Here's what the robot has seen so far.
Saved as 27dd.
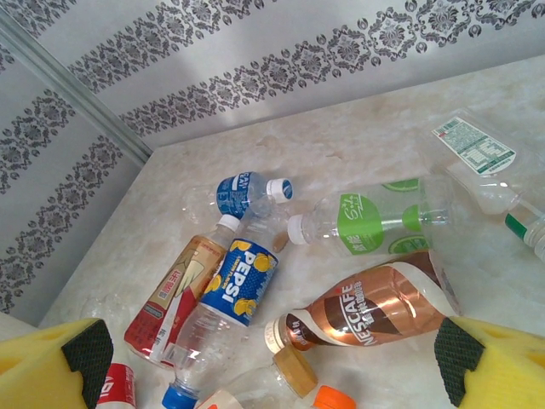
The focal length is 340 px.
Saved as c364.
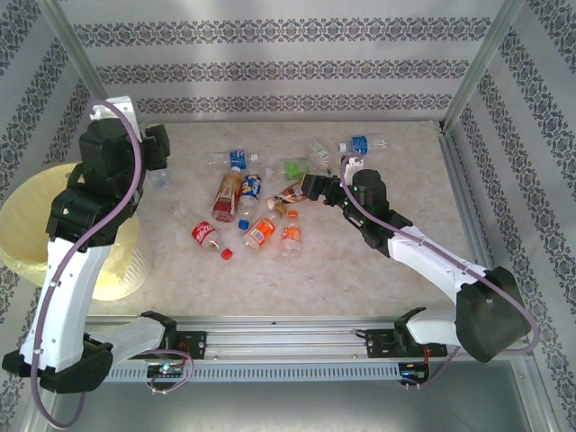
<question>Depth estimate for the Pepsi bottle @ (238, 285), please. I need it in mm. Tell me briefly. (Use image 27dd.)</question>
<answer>About 334 mm.</answer>
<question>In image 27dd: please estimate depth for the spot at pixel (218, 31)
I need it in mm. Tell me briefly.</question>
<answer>Estimated at 505 mm.</answer>
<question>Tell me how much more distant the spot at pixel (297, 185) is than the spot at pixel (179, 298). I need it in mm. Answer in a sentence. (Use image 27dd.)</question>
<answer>The gap is 104 mm.</answer>
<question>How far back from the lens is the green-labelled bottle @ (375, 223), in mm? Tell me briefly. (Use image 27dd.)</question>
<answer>290 mm.</answer>
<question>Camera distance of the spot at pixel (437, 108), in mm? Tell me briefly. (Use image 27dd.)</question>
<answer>Somewhere near 408 mm.</answer>
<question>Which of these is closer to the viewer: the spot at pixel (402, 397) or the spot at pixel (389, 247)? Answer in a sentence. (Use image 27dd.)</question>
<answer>The spot at pixel (402, 397) is nearer.</answer>
